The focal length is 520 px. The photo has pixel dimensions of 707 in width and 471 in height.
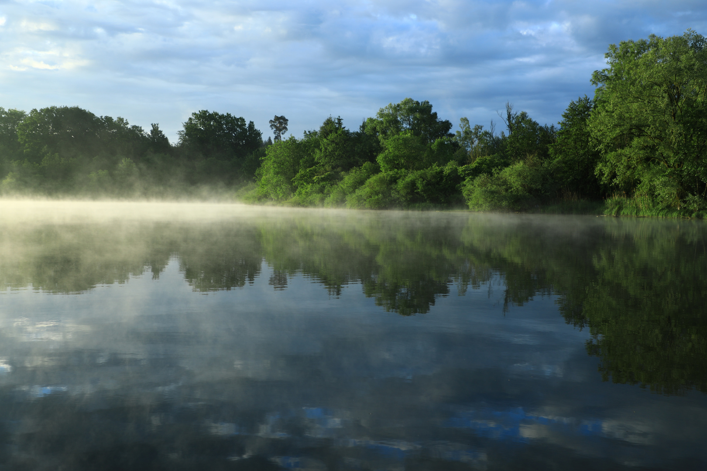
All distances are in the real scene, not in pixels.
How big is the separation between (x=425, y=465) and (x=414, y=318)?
369cm

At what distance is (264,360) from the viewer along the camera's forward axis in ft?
16.6

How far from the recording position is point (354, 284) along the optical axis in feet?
30.9

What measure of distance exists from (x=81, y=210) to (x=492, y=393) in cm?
4788

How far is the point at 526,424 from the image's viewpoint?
3.71 meters

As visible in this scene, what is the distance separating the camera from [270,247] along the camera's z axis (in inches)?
615

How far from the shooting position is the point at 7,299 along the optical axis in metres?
7.97

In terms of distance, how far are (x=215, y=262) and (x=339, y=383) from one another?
8.30 m

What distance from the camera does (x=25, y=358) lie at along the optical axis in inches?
201

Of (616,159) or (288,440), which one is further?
(616,159)

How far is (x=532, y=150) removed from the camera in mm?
50938

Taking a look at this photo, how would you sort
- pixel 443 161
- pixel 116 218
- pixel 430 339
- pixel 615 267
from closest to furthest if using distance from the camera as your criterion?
1. pixel 430 339
2. pixel 615 267
3. pixel 116 218
4. pixel 443 161

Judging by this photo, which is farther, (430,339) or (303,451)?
(430,339)

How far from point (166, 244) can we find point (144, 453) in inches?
539

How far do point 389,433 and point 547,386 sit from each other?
1654 mm

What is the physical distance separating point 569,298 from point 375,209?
4352cm

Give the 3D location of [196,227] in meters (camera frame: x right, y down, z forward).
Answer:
(-7.43, -0.38, 24.34)

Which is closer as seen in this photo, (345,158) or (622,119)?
(622,119)

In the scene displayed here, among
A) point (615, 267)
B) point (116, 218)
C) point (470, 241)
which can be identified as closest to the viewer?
point (615, 267)

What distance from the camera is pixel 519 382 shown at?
14.8ft

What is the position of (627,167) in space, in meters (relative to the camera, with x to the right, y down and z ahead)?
(19.66, -4.90, 36.97)

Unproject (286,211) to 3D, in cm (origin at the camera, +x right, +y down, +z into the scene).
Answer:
(-638, -225, 4878)

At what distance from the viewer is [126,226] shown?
24.0m
